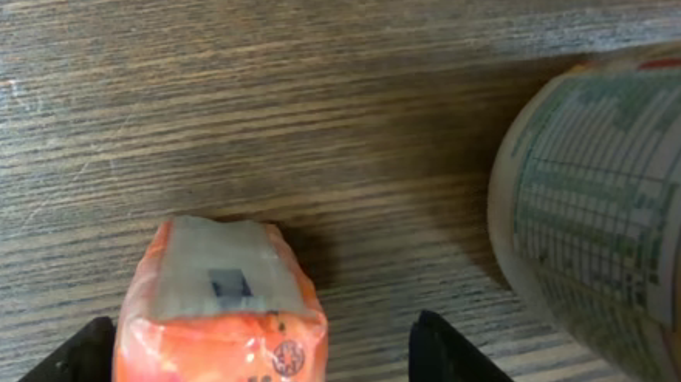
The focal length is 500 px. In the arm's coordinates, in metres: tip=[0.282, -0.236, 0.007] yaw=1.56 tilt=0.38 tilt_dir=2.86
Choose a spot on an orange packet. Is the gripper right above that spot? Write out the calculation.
Orange packet: at (223, 322)
Spot straight below the gripper: (261, 343)
Gap right in the picture ≈ -0.008 m
Gap up in the picture ≈ 0.015 m
Picture right, in the arm's axes = (cos(yaw), sin(yaw)) = (cos(1.56), sin(1.56)) = (0.011, 1.000)
Picture up, in the arm's axes = (-sin(yaw), cos(yaw)) = (-1.000, 0.011)
Move = gap right × picture right + gap up × picture up = -0.008 × (0.011, 1.000) + 0.015 × (-1.000, 0.011) = (-0.015, -0.008) m
New position = tip + move = (0.282, -0.236) + (-0.015, -0.008) = (0.267, -0.244) m
Length of the move = √((-0.015)² + (-0.008)²) = 0.017 m
Lined up (within 0.02 m)? 0.017 < 0.02, so yes
